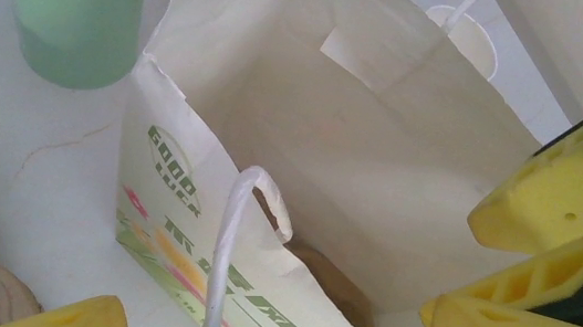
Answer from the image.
**Is it the white handle @ x=254, y=176 or the paper bag @ x=289, y=63 that is closer to the gripper's fingertips?**
The white handle

**Would the gripper's fingertips be past the green tumbler @ x=77, y=4 after a 10 cm push forward? Yes or no?**
No

**In the photo, does the green tumbler @ x=77, y=4 lie right or left of the white handle @ x=254, y=176?**
Left

**Down or up in the picture: which way must the green tumbler @ x=77, y=4 go to end up at the white handle @ x=254, y=176?**
Down

